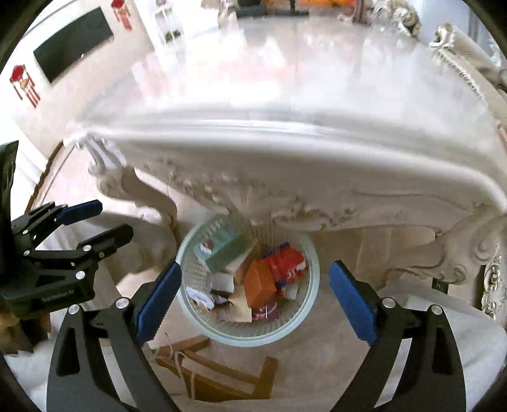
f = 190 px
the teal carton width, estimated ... 6.5cm
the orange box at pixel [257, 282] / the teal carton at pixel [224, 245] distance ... 9.0cm
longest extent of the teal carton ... 9.2cm
